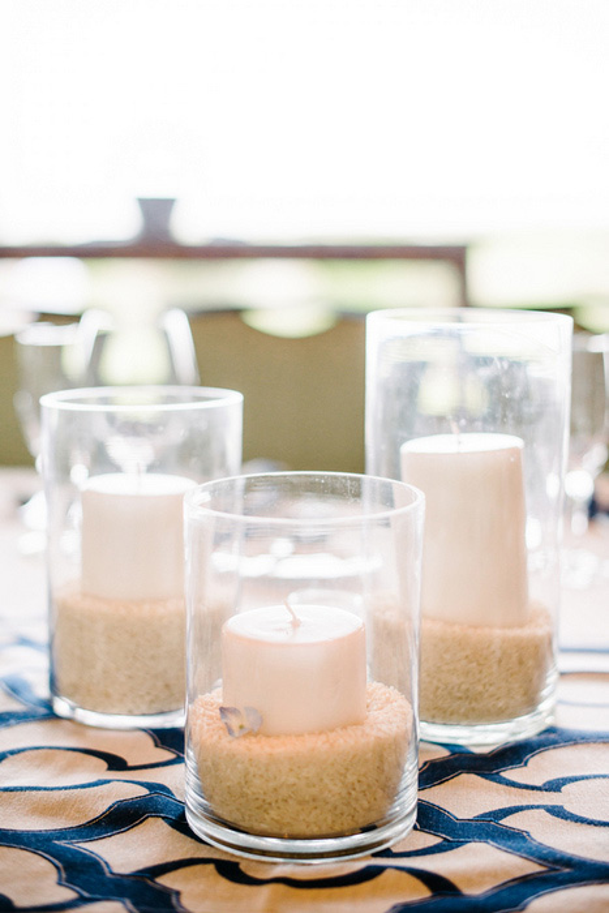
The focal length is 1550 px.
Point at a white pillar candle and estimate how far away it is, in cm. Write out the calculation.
Location: (471, 527)
Endpoints: (459, 434), (484, 624)
Apparent size = sqrt((484 - 459)^2 + (624 - 434)^2) = 192 px
Real size: about 11.0 cm
Distance = focal length * real size / apparent size = 1550 * 11.0 / 192 = 88.8 cm
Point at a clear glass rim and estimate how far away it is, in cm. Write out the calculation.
Location: (300, 522)
Endpoints: (185, 504), (423, 501)
Apparent size = sqrt((423 - 185)^2 + (504 - 501)^2) = 238 px
Real size: about 11.9 cm
Distance = focal length * real size / apparent size = 1550 * 11.9 / 238 = 77.5 cm
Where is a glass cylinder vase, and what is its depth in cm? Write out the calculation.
Location: (479, 504)
Endpoints: (467, 308), (494, 742)
Apparent size = sqrt((494 - 467)^2 + (742 - 308)^2) = 435 px
Real size: about 25.4 cm
Distance = focal length * real size / apparent size = 1550 * 25.4 / 435 = 90.5 cm
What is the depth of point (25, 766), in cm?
85.5
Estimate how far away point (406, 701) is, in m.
0.790
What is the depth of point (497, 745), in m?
0.883
